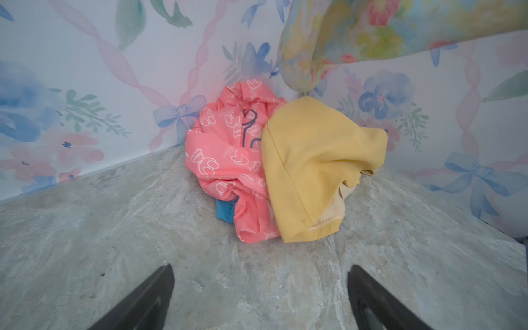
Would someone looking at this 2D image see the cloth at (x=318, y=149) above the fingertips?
Yes.
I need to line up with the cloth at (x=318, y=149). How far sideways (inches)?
Right: 5 inches.
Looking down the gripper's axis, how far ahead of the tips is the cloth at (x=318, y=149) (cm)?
27 centimeters.
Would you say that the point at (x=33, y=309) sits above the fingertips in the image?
No.
